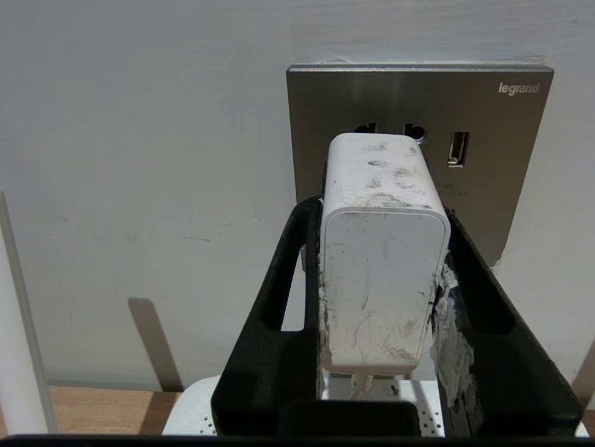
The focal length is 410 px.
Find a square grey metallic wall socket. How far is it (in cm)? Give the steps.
Pixel: (467, 107)
Edges: (289, 100), (526, 168)
Span in pixels = sqrt((526 - 289)**2 + (168 - 100)**2) = 247 px
Physical span ~ 8.5 cm
Distance = focal length * physical span / span in pixels = 410 * 8.5 / 247 = 14.1 cm
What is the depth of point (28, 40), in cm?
13.6
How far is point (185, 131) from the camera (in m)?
0.150
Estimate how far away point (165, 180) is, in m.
0.162
